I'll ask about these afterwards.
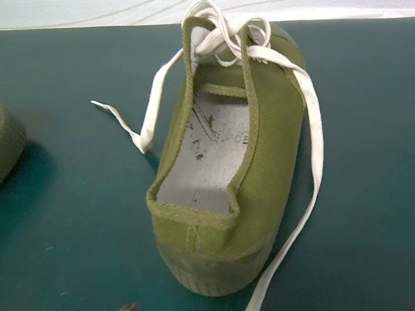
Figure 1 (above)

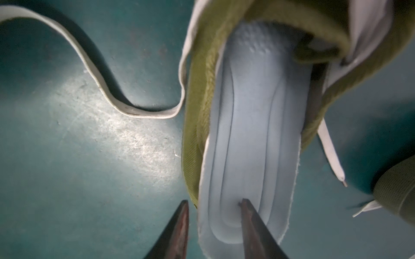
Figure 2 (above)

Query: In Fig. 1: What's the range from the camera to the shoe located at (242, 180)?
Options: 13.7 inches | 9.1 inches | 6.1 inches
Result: 6.1 inches
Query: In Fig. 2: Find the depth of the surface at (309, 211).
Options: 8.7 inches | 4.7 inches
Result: 8.7 inches
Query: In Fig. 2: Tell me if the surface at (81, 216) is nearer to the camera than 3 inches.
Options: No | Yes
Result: No
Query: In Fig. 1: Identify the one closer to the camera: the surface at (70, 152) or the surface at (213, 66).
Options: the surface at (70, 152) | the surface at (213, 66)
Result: the surface at (213, 66)
